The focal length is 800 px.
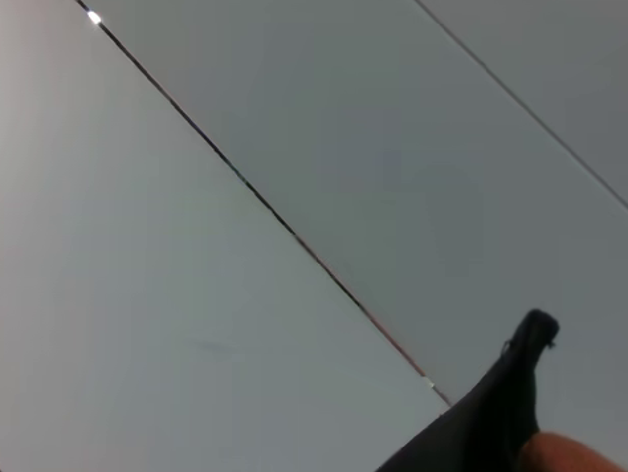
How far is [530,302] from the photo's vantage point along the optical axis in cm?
70.6

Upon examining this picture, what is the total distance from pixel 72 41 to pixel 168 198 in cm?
23.9

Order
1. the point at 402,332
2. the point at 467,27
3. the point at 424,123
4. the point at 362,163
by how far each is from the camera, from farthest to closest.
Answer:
the point at 402,332 → the point at 362,163 → the point at 424,123 → the point at 467,27

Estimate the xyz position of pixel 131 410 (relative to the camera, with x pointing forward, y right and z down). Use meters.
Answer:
(0.845, -0.191, 0.183)

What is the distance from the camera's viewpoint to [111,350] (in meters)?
0.867

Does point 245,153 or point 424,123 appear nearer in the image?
point 424,123

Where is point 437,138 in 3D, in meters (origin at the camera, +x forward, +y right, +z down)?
(0.686, 0.106, -0.083)

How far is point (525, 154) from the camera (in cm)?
62.3

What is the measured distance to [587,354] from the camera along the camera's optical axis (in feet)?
2.252

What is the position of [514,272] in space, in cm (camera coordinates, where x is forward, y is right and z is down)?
(70.1, 17.6, 3.2)

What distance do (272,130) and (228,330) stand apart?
23.0 centimetres

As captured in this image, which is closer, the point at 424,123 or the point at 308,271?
the point at 424,123

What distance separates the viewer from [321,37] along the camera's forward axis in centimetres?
73.1

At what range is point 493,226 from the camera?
0.691 m

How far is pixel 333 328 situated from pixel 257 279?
0.106 m

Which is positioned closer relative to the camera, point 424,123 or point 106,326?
point 424,123

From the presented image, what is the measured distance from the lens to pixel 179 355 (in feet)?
2.891

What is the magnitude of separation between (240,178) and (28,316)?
0.294 m

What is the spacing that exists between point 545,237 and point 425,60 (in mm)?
173

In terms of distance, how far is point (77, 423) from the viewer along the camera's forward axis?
32.55 inches

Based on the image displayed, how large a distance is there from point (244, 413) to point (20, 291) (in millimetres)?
274

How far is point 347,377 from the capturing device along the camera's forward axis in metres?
0.915

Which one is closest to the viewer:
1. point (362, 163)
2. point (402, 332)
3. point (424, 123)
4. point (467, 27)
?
point (467, 27)
